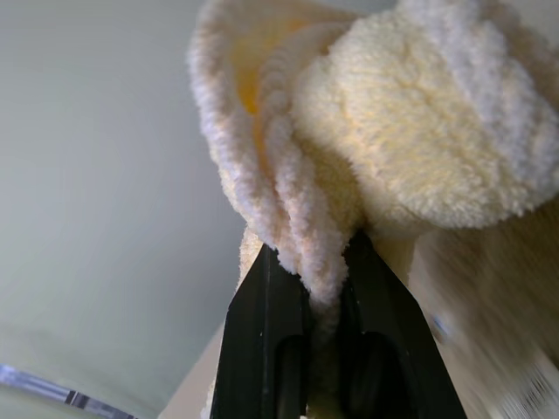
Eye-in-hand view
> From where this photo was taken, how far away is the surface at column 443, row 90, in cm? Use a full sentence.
The depth of the surface at column 443, row 90 is 6.3 cm.
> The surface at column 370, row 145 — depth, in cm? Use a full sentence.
From the viewpoint of this photo, the surface at column 370, row 145 is 6.7 cm away.
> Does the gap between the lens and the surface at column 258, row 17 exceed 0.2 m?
no
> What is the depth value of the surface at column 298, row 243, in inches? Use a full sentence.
The z-distance from the camera to the surface at column 298, row 243 is 2.5 in.
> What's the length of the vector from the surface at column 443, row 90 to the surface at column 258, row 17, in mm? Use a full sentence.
Measured in 3D, the distance from the surface at column 443, row 90 to the surface at column 258, row 17 is 46 mm.
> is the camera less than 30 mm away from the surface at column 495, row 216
no
